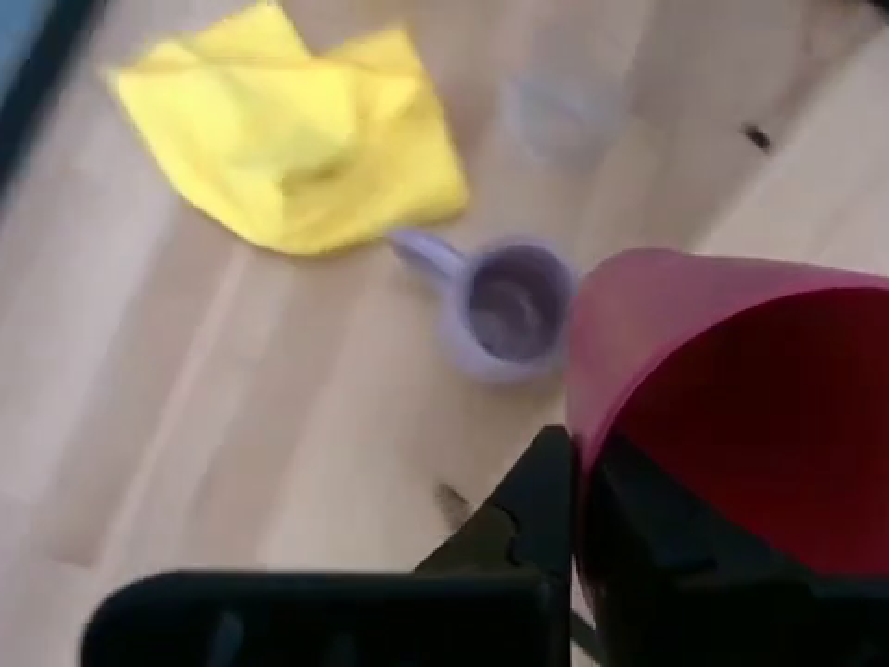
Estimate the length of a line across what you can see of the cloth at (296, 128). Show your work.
Physical span ≈ 19.8 cm
Edges: (166, 172), (431, 84)
Span in the image = √((431 - 166)² + (172 - 84)²) = 279 px
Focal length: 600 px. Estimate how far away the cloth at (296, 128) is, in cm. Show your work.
Distance = focal length · physical span / span in the image = 600 · 19.8 / 279 = 42.6 cm
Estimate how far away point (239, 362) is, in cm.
41.8
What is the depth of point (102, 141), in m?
0.42
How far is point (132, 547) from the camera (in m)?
0.39
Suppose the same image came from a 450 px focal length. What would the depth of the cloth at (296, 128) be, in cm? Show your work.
Distance = focal length · physical span / span in the image = 450 · 19.8 / 279 = 31.9 cm
